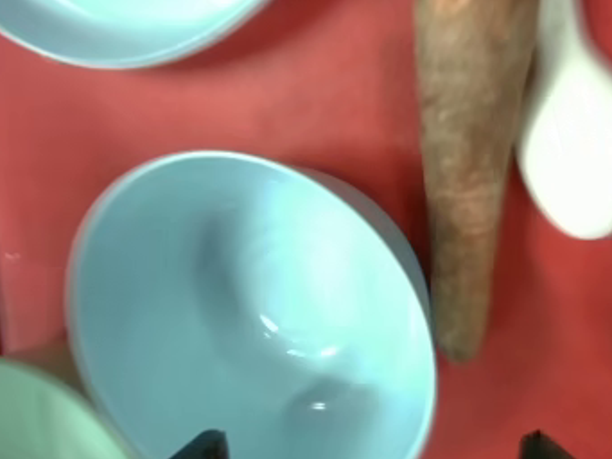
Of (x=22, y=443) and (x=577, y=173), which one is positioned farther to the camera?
(x=22, y=443)

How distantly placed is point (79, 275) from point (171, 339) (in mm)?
41

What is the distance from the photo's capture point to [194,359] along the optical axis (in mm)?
220

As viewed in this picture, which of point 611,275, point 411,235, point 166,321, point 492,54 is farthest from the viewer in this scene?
point 166,321

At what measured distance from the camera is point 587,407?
0.585ft

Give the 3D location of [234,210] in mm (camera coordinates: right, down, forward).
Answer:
(-24, -6, 204)

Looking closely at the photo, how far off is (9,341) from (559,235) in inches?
9.69

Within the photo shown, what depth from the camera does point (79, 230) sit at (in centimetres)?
24.8

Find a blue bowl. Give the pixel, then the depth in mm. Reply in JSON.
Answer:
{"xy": [255, 337], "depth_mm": 220}

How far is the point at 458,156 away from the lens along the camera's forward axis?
0.153 m

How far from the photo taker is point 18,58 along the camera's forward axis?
0.237 meters

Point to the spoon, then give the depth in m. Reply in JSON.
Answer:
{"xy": [580, 147], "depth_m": 0.152}

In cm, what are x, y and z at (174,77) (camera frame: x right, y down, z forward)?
(-4.5, -5.3, 21.1)

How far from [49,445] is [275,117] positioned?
0.175 metres

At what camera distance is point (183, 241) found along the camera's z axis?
0.684 feet

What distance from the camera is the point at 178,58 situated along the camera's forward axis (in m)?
0.208

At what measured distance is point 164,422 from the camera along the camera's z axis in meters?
0.201

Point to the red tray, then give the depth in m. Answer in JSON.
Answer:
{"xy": [345, 69], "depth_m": 0.185}

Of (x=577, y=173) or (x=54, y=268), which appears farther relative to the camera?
(x=54, y=268)

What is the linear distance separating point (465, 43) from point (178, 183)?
0.099 metres

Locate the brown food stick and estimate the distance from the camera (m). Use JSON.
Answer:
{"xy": [469, 140], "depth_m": 0.150}
